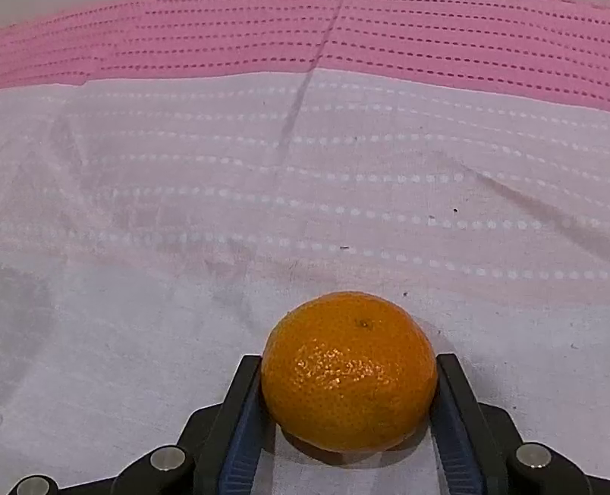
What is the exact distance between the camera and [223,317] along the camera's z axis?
136 millimetres

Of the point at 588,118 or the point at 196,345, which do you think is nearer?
the point at 196,345

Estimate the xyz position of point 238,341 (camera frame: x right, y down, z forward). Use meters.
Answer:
(-0.019, 0.027, 0.131)

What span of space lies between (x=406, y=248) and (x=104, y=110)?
0.567 ft

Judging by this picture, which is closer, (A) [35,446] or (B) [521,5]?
(A) [35,446]

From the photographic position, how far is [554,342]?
120 millimetres

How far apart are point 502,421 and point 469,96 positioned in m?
0.16

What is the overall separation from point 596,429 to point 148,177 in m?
0.18

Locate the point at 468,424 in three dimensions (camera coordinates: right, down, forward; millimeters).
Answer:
(31, 34, 82)

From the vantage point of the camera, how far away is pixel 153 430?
0.12m

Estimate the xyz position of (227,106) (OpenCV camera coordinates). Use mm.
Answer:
(-37, -65, 210)

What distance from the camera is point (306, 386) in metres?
0.10

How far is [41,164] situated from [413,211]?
0.568 ft

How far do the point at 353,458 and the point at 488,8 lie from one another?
11.10 inches

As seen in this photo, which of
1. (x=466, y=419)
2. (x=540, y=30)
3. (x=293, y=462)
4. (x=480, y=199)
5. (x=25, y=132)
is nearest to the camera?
(x=466, y=419)

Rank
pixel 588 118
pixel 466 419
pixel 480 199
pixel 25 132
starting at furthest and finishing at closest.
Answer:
pixel 25 132
pixel 588 118
pixel 480 199
pixel 466 419

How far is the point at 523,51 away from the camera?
0.753ft

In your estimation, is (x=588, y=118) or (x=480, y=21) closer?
(x=588, y=118)

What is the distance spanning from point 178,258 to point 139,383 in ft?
0.15

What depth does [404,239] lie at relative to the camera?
5.87 inches

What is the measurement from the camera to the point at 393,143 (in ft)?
0.59

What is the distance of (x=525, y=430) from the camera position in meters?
0.10

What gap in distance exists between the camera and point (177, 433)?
114 millimetres
